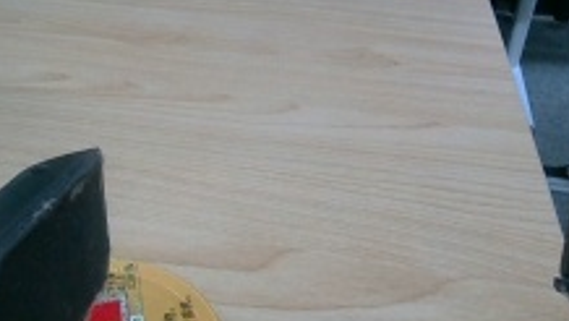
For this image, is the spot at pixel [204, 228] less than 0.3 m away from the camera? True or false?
true
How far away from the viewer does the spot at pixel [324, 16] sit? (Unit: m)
0.370 m
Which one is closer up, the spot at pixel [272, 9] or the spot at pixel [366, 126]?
the spot at pixel [366, 126]
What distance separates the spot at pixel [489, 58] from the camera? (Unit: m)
0.328 m
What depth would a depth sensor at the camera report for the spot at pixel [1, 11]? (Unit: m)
0.355 m
